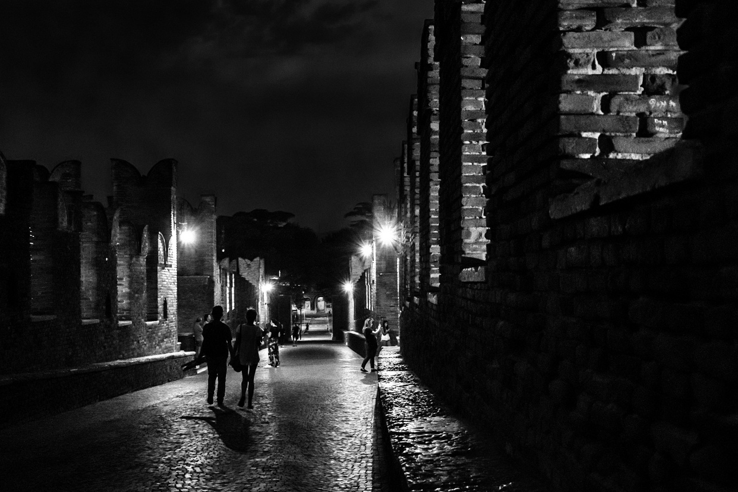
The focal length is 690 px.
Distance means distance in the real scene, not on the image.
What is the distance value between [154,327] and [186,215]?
8754mm

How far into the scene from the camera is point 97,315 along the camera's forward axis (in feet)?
55.3

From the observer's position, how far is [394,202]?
3025 centimetres

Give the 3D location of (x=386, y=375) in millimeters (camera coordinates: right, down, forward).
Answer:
(264, 1946, 10337)

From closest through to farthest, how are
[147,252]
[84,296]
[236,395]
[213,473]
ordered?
[213,473] → [236,395] → [84,296] → [147,252]

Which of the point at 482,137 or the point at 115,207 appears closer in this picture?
the point at 482,137

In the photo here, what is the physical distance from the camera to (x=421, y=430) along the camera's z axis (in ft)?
18.7

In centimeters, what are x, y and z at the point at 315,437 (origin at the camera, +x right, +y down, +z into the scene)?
(-66, 236, 850)

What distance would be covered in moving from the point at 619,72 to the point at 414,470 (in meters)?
2.68

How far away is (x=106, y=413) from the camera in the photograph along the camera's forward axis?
1119 centimetres

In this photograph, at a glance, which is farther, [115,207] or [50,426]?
[115,207]

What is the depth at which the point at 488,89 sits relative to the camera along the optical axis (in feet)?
17.9

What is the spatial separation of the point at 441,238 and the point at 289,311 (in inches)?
1873

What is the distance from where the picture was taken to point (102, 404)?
12531 millimetres

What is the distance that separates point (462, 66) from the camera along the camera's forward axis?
676 cm

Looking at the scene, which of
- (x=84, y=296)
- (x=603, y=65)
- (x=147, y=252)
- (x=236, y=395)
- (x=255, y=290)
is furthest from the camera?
(x=255, y=290)

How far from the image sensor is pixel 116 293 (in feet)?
59.8

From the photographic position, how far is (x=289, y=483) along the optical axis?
6.17 meters

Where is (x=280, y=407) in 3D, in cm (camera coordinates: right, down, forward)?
(-142, 260, 1105)

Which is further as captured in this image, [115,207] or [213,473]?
[115,207]

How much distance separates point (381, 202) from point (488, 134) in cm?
2585

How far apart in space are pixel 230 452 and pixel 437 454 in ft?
11.5

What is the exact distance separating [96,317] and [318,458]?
444 inches
